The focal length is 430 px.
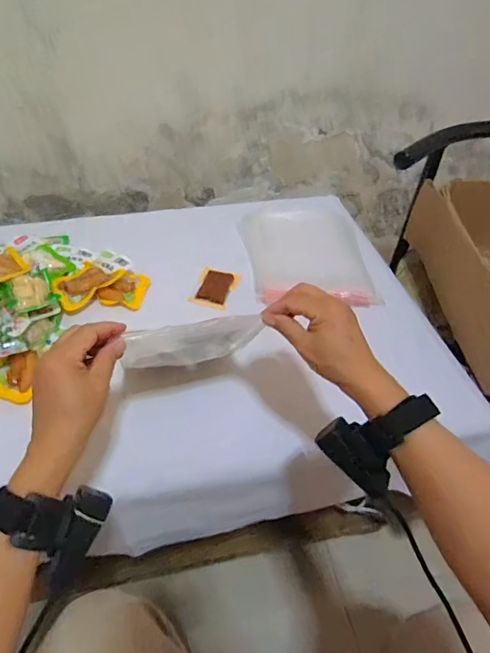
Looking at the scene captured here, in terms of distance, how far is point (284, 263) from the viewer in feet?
2.49

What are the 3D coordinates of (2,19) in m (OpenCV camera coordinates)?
(-0.449, -0.569, 0.730)

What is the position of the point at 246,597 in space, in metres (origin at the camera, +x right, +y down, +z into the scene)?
(0.000, 0.496, 0.853)

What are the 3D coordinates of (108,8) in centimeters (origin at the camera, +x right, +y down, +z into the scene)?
(-25.6, -59.7, 75.0)

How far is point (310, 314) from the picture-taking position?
0.42 m

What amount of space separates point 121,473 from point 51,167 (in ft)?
2.40

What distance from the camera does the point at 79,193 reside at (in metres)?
0.98

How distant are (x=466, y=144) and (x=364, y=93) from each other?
1.180 ft

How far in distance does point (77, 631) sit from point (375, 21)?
1059mm

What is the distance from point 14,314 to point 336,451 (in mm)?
483

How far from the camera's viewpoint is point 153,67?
2.761 ft

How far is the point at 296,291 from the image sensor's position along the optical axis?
44.8cm

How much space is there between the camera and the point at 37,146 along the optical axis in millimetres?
888

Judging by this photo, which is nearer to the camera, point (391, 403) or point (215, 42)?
point (391, 403)

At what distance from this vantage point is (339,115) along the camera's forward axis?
0.97 metres

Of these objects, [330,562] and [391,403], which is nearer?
[391,403]

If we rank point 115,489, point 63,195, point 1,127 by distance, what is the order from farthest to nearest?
point 63,195 > point 1,127 > point 115,489

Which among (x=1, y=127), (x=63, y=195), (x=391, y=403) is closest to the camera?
(x=391, y=403)

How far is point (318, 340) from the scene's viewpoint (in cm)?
41.7

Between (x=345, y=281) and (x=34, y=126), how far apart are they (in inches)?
28.16

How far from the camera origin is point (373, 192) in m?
1.16

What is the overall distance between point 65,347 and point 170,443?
0.731 feet

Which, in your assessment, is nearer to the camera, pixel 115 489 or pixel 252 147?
pixel 115 489
